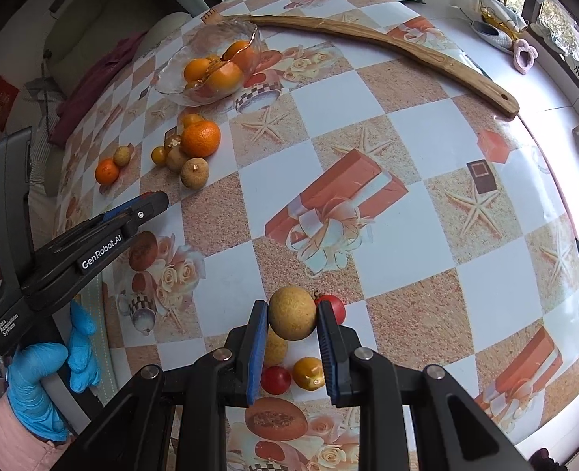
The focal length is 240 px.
Q: how far away is the tan longan seen at (292, 312) from the camera in this shot
No need to be exact.
A: 11 centimeters
Q: Compare the spot at (180, 192) with the spot at (239, 295): which one is closer to the camera?
A: The spot at (239, 295)
Q: How far does the spot at (241, 177) lie from the point of view of this shot? No need to be exact.
A: 20 centimeters
Q: Tell me the distance from the camera to the spot at (349, 449). No need to be exact.
A: 12 centimeters
Q: Looking at this photo, would you say the spot at (165, 68) is nearer to the camera than the spot at (284, 371)?
A: No
